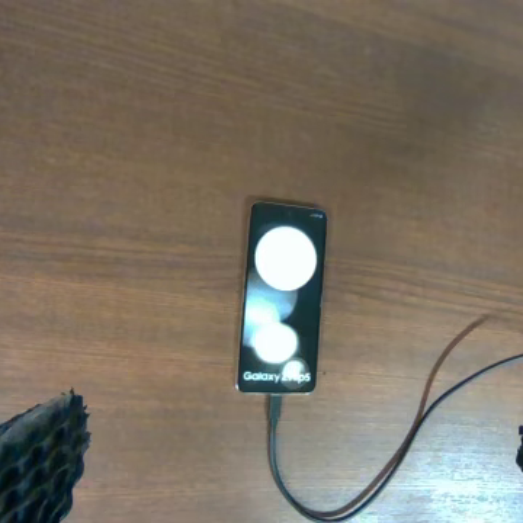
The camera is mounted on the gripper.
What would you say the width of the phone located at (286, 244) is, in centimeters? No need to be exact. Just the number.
7
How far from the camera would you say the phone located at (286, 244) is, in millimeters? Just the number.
419
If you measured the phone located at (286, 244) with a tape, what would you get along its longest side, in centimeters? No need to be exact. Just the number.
16
